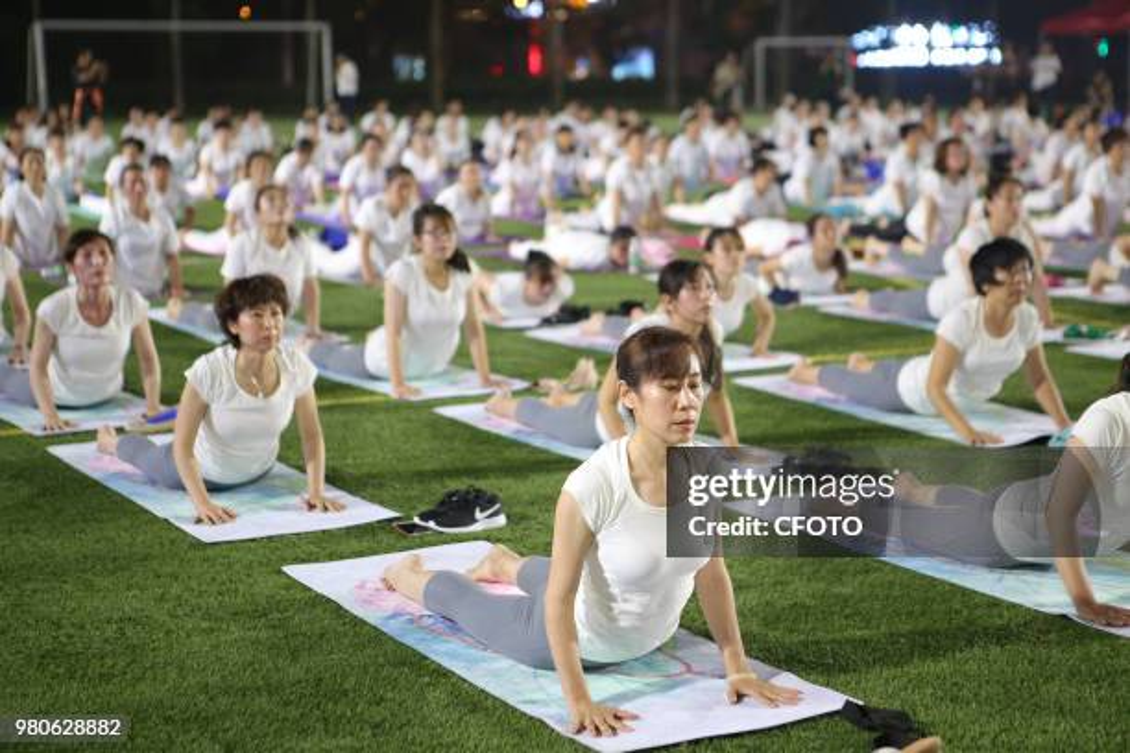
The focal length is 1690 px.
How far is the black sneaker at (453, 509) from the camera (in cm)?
584.4
